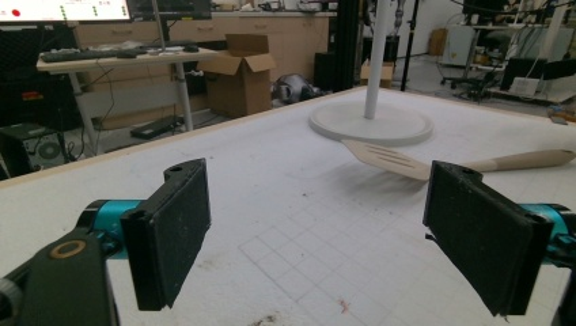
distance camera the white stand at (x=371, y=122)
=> 49cm.
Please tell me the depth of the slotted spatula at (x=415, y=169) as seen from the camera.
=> 32cm.
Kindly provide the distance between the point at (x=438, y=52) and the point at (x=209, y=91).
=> 411cm.
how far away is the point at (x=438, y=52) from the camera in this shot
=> 489cm.
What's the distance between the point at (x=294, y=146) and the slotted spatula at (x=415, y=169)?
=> 18cm.
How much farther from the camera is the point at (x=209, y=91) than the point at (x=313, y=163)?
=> 223cm.
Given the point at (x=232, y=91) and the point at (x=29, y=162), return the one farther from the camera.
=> The point at (x=232, y=91).
